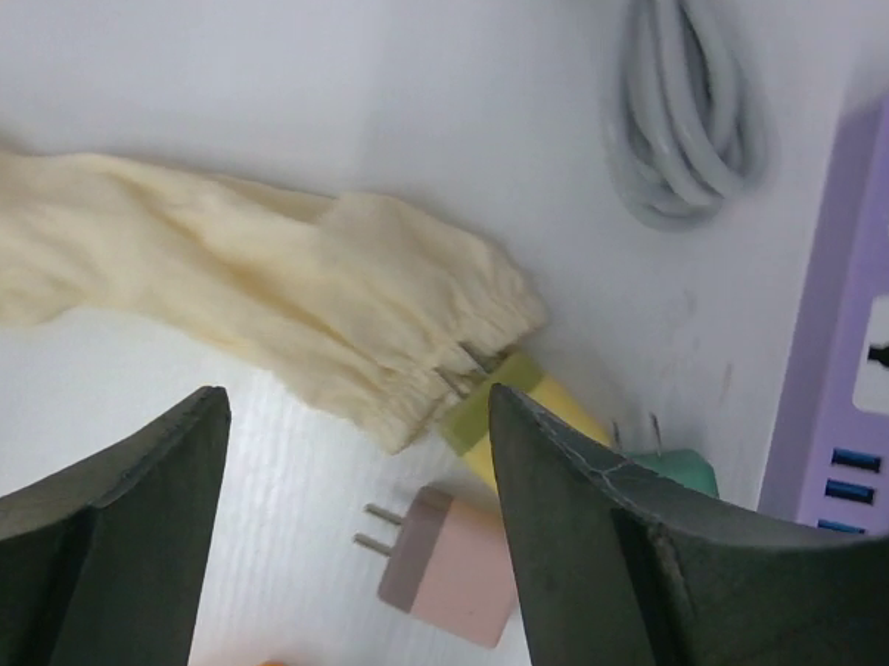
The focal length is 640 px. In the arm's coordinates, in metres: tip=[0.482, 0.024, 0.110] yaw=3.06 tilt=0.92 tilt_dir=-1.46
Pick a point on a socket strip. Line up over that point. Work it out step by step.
Socket strip: at (879, 451)
Where the gripper would land: (414, 373)
Offset right in the image ≈ 0.141 m
Offset up in the image ≈ -0.022 m
Image right, in the arm's axes = (cos(yaw), sin(yaw)) = (cos(3.06), sin(3.06)) = (-0.997, 0.082)
Image up, in the arm's axes = (-sin(yaw), cos(yaw)) = (-0.082, -0.997)
Move = offset right * image right + offset up * image up = 0.141 * (-0.997, 0.082) + (-0.022) * (-0.082, -0.997) = (-0.139, 0.033) m
Goal = tip + move = (0.482, 0.024) + (-0.139, 0.033) = (0.343, 0.057) m
Distance to move = sqrt((-0.139)^2 + 0.033^2) = 0.143 m
Already lined up (within 0.02 m)? 0.143 >= 0.02, so no
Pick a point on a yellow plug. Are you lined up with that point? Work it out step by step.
Yellow plug: at (463, 426)
Where the gripper would land: (414, 373)
Offset right in the image ≈ 0.017 m
Offset up in the image ≈ -0.020 m
Image right, in the arm's axes = (cos(yaw), sin(yaw)) = (cos(3.06), sin(3.06)) = (-0.997, 0.082)
Image up, in the arm's axes = (-sin(yaw), cos(yaw)) = (-0.082, -0.997)
Move = offset right * image right + offset up * image up = 0.017 * (-0.997, 0.082) + (-0.020) * (-0.082, -0.997) = (-0.015, 0.021) m
Goal = tip + move = (0.482, 0.024) + (-0.015, 0.021) = (0.467, 0.045) m
Distance to move = sqrt((-0.015)^2 + 0.021^2) = 0.026 m
Lined up (within 0.02 m)? 0.026 >= 0.02, so no
